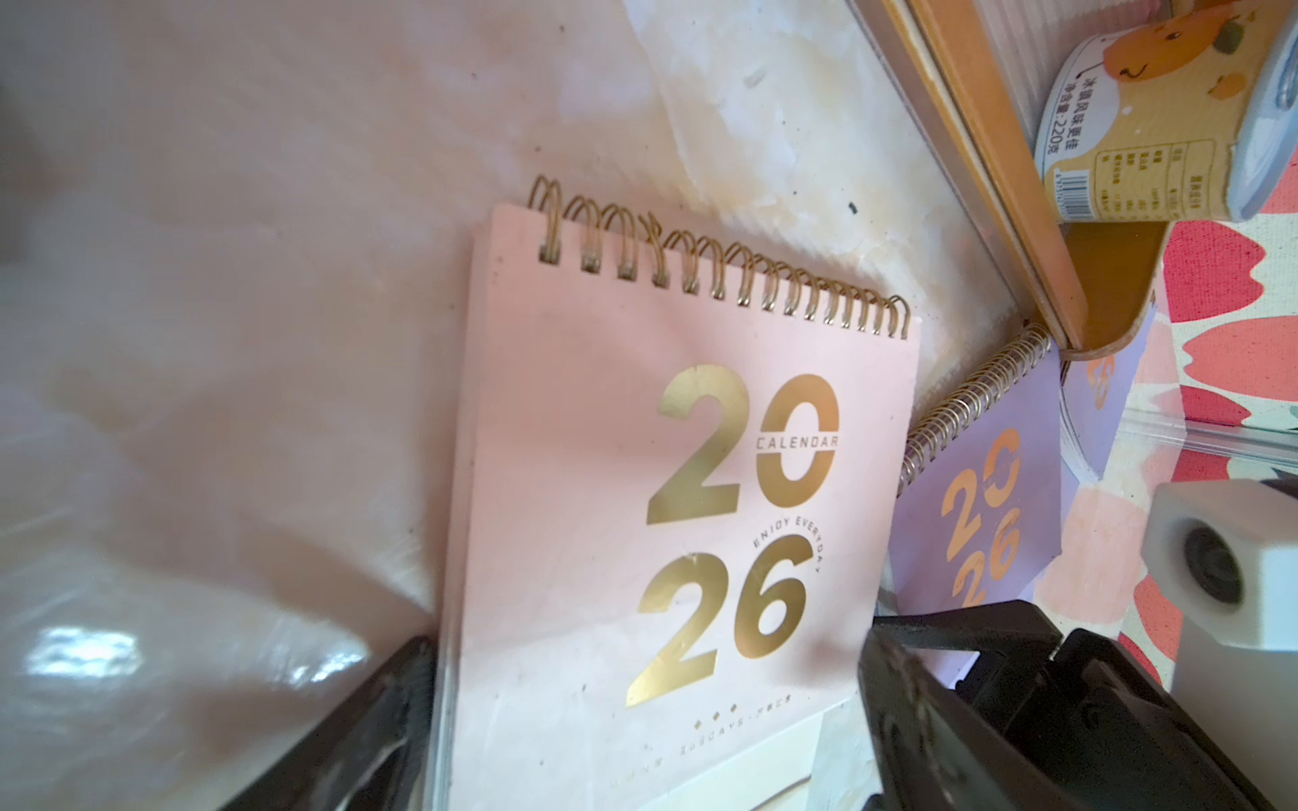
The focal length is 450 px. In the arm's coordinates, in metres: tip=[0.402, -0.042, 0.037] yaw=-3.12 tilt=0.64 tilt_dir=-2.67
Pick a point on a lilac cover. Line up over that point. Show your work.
Lilac cover: at (1092, 395)
Going straight down, the gripper lands at: (622, 631)
Offset right in the image ≈ 0.348 m
Offset up in the image ≈ 0.009 m
Image right, in the arm's axes = (cos(yaw), sin(yaw)) = (cos(-3.12), sin(-3.12)) = (-1.000, -0.022)
Image up, in the arm's axes = (-sin(yaw), cos(yaw)) = (0.022, -1.000)
Move = offset right × image right + offset up × image up = 0.348 × (-1.000, -0.022) + 0.009 × (0.022, -1.000) = (-0.348, -0.017) m
Target = tip + move = (0.402, -0.042) + (-0.348, -0.017) = (0.054, -0.059) m
Distance to move = √((-0.348)² + (-0.017)²) = 0.348 m
Already lined up (within 0.02 m)? 0.348 ≥ 0.02, so no
